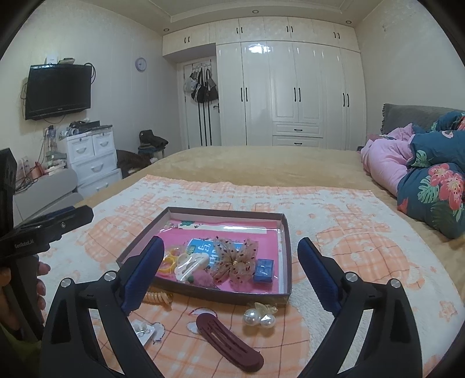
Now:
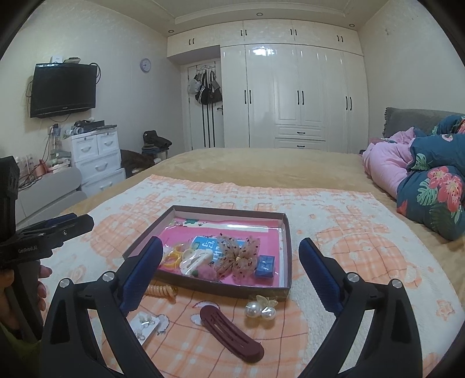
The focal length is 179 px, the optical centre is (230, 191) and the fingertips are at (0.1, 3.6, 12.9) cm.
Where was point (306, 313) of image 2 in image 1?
[307, 319]
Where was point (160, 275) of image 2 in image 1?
[155, 281]
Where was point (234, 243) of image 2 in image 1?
[231, 246]
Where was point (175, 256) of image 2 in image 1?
[170, 261]
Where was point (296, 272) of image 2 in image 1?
[296, 275]
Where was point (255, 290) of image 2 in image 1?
[253, 297]
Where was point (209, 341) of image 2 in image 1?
[206, 351]
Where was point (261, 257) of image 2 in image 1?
[259, 261]
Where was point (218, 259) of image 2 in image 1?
[214, 263]
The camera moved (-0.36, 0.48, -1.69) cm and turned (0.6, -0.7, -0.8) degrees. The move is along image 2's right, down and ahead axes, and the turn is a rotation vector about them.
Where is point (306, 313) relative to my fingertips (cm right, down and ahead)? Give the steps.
Match in image 1: (307, 319)
Lens distortion: too large to triangulate
Depth by eye ≈ 20.1 cm
Right of the camera ≈ 11.2 cm
Down from the camera ≈ 18.0 cm
Offset = (right, down, depth) - fingertips = (11.2, 18.0, 20.1) - (0.1, 3.6, 12.9) = (11.1, 14.4, 7.2) cm
Would the fingertips close on that exact spot? no
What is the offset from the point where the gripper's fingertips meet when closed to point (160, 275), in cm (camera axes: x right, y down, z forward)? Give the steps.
Match in image 1: (155, 281)
Lens distortion: too large to triangulate
Depth by eye ≈ 26.2 cm
Right of the camera ≈ -11.8 cm
Down from the camera ≈ 14.2 cm
Offset = (right, down, depth) - fingertips = (-11.8, 14.2, 26.2) - (0.1, 3.6, 12.9) = (-11.9, 10.6, 13.3) cm
Would the fingertips close on that exact spot? no
